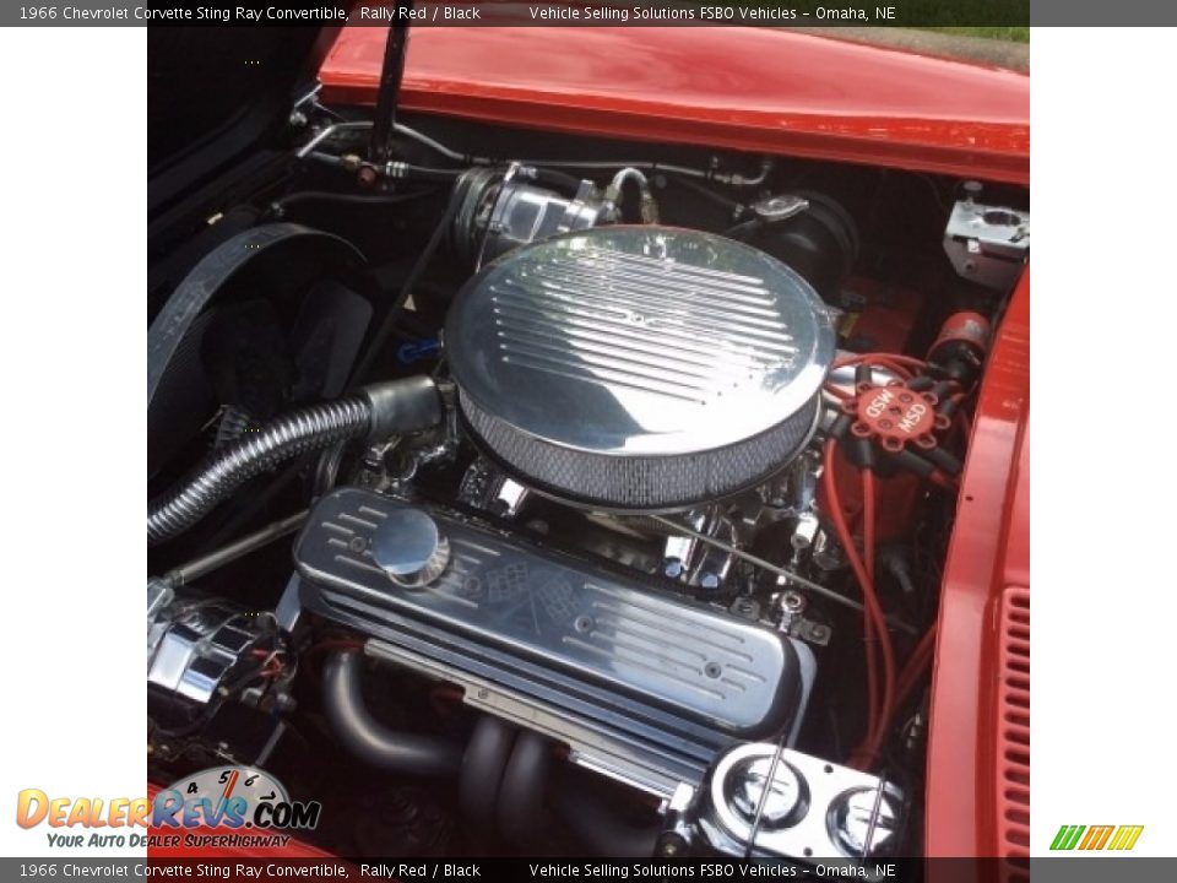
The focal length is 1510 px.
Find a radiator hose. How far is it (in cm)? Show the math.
Location: (292, 443)
Endpoints: (147, 514), (432, 384)
Span in pixels = √((432 - 147)² + (514 - 384)²) = 313 px
True span ≈ 29.4 cm
Distance = focal length · true span / span in pixels = 1510 · 29.4 / 313 = 141.8 cm
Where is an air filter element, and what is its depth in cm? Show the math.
Location: (640, 363)
Endpoints: (449, 359), (828, 367)
Span in pixels = √((828 - 449)² + (367 - 359)²) = 379 px
True span ≈ 34.6 cm
Distance = focal length · true span / span in pixels = 1510 · 34.6 / 379 = 137.9 cm
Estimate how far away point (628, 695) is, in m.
1.324
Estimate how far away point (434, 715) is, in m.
1.536
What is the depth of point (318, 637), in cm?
150.5
